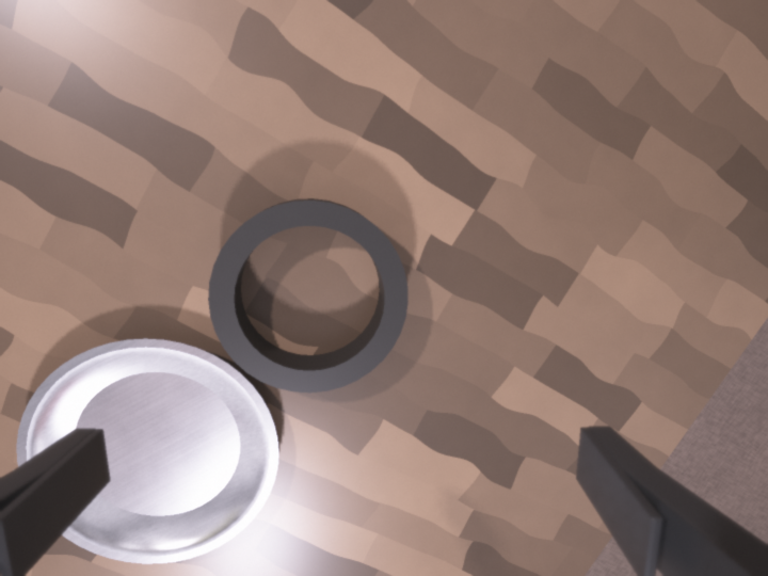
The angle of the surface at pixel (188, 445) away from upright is 90°.
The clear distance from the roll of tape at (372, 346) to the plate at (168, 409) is 0.007 m.
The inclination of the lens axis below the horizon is 75°.
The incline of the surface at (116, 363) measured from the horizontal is 26°.
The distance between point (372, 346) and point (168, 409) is 0.121 m.
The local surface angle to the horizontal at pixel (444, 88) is 0°.
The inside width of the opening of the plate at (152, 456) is 0.125 m.
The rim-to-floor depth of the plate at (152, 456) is 0.011 m.
